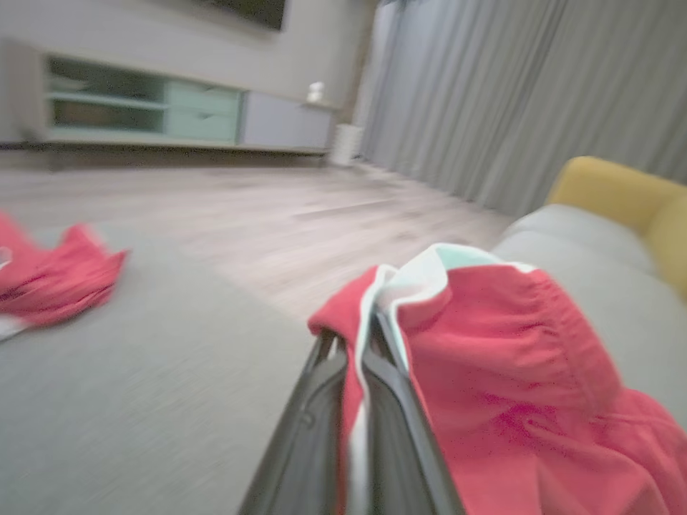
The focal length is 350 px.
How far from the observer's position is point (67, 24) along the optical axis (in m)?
1.672

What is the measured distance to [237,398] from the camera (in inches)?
11.06

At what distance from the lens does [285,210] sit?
1.882 metres

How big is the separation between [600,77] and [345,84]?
205.6cm

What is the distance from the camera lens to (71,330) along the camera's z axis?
0.307 m

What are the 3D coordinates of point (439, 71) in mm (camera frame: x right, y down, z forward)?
(885, -1720, 3366)

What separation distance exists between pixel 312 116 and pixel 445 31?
163.3 cm

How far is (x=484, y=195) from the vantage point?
333.8cm

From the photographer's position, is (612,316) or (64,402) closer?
(64,402)

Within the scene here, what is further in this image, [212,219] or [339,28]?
[339,28]

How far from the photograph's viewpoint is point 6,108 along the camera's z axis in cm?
162.7

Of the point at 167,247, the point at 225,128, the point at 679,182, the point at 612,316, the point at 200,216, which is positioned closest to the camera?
the point at 167,247

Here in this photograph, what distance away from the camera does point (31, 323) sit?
0.289 m

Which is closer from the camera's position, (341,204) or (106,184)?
(106,184)

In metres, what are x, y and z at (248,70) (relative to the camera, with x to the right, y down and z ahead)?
(-0.648, -1.277, 2.519)

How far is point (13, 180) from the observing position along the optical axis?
56.79 inches

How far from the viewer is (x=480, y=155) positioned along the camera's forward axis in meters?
3.295

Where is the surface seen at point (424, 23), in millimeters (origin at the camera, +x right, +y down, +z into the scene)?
(740, -2147, 3356)

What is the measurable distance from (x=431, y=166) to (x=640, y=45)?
1.763 metres

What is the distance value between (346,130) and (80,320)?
10.010 ft

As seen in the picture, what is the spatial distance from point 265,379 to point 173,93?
197.5 cm

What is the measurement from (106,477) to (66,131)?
195.0cm

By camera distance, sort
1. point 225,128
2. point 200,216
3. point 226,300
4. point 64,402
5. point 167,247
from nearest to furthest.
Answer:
point 64,402 → point 226,300 → point 167,247 → point 200,216 → point 225,128
